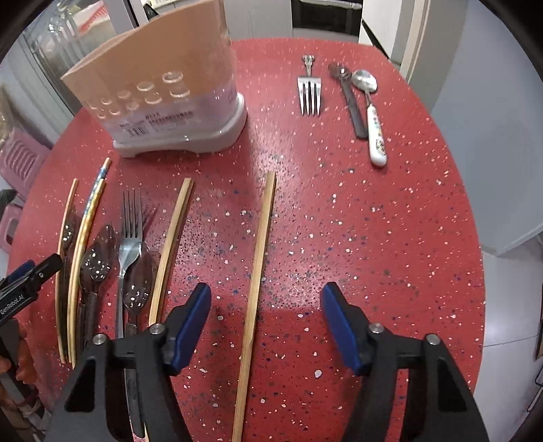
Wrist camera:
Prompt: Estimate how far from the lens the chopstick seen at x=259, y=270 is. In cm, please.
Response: The depth is 13.1 centimetres.

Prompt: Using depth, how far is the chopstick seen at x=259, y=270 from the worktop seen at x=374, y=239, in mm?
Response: Straight line: 84 millimetres.

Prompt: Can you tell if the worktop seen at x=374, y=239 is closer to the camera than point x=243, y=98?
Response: Yes

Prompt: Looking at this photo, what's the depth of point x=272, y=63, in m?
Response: Approximately 0.266 metres.

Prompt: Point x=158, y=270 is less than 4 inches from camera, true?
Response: No

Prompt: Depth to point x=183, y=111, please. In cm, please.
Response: It's roughly 14.1 centimetres from the lens.

